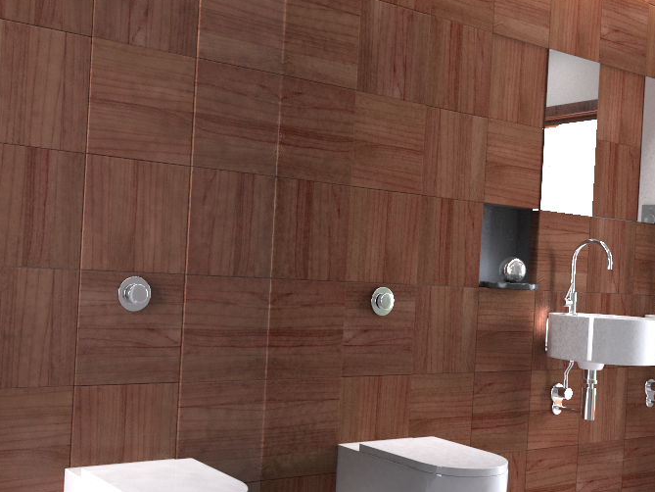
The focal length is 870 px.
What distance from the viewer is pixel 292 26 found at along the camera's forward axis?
2.70 metres

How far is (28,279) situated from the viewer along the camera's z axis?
7.47 ft

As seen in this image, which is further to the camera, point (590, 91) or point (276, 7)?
point (276, 7)

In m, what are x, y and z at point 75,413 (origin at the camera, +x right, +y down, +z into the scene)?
(-0.69, 0.46, 2.35)

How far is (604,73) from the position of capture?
175 cm

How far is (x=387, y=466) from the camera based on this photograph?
7.25ft

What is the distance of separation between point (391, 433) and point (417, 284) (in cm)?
39

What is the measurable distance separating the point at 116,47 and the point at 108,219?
1.56ft

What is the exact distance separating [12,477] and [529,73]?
1.64m

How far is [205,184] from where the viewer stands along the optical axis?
101 inches

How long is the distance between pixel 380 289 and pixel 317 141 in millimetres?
526

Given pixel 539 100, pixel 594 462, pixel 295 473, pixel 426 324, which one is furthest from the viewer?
pixel 295 473

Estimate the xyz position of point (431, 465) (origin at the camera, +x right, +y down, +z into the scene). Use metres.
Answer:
(0.25, 0.53, 2.08)

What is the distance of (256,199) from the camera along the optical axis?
268 centimetres

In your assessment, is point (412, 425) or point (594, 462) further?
point (412, 425)

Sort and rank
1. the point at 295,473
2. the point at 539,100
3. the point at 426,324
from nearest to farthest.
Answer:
1. the point at 539,100
2. the point at 426,324
3. the point at 295,473

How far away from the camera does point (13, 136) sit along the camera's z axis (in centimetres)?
225

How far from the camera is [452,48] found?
2.11 metres

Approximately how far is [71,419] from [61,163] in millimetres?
698

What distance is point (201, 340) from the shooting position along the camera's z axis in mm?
2566

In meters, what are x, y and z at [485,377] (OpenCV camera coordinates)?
(0.36, 0.30, 1.96)

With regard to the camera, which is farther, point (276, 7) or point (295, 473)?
point (276, 7)

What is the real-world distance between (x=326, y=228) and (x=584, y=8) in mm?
967
